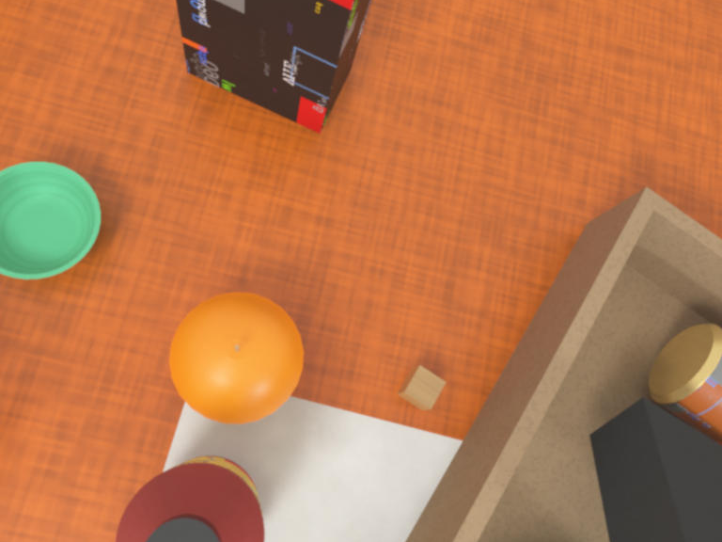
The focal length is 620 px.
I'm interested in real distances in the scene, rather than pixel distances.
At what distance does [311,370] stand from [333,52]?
20.3 cm

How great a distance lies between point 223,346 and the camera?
339 mm

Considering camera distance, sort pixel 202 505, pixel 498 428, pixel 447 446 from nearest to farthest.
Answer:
pixel 202 505, pixel 498 428, pixel 447 446

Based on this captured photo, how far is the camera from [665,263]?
448 millimetres

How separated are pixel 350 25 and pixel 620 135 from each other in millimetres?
272

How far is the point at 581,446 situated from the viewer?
433mm

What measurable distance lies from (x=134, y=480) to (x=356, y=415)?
14.4cm

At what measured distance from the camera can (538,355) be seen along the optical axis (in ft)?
1.295

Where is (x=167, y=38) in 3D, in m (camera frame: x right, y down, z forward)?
(-0.143, -0.173, 0.458)

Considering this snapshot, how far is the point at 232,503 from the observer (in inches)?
10.69

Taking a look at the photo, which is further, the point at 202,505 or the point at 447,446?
the point at 447,446

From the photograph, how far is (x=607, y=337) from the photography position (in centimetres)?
45.8

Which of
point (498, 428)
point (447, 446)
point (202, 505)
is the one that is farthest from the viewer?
point (447, 446)

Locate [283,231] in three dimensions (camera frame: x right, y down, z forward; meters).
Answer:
(-0.055, -0.028, 0.437)

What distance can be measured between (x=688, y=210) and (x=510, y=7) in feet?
0.733

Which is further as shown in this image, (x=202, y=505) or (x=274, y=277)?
(x=274, y=277)

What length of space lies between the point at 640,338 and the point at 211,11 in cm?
37.5

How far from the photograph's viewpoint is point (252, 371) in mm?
340

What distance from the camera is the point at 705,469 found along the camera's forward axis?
361 mm

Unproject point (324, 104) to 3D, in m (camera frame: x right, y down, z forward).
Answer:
(-0.025, -0.113, 0.420)

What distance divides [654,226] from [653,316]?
84 mm

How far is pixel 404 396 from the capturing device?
1.362 ft
